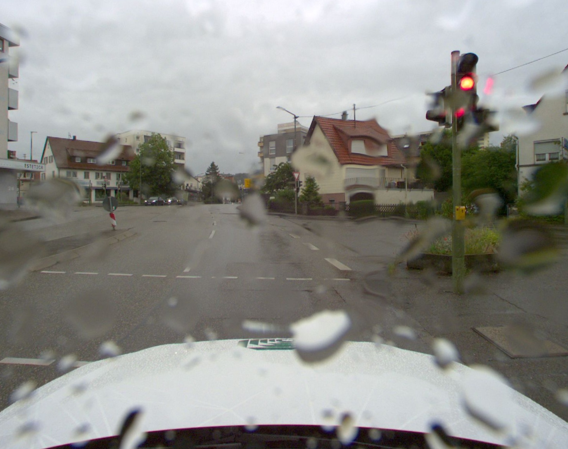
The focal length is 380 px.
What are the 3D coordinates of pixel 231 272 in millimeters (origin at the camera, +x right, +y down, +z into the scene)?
(-1080, 947, 7636)

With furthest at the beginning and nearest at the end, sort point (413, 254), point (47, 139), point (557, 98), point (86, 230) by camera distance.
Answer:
1. point (47, 139)
2. point (557, 98)
3. point (86, 230)
4. point (413, 254)

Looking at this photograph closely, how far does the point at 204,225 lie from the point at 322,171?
1873 cm

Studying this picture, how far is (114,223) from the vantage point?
14344 mm

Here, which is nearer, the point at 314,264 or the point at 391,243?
the point at 314,264

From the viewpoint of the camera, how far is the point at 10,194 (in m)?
30.2

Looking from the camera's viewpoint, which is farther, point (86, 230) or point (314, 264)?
point (86, 230)

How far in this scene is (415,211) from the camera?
25.7m

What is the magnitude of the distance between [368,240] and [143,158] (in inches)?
2557

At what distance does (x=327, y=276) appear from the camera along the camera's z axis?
7410 millimetres

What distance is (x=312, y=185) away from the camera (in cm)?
3239

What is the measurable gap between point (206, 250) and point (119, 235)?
4.13 m

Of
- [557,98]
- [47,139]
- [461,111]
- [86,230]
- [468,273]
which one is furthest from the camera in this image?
[47,139]

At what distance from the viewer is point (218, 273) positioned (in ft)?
25.0

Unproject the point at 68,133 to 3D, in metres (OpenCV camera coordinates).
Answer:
(-43.14, -17.82, 71.60)

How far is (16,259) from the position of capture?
7884 millimetres

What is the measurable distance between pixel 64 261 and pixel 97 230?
5977mm

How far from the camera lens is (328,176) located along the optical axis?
34782 mm

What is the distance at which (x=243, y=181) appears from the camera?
62.0 m

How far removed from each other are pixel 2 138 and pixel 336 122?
1151 inches

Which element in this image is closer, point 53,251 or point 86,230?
point 53,251

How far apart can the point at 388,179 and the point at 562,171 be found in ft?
46.3

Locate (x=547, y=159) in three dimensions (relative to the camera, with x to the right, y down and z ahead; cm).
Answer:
(1585, -396, 2348)
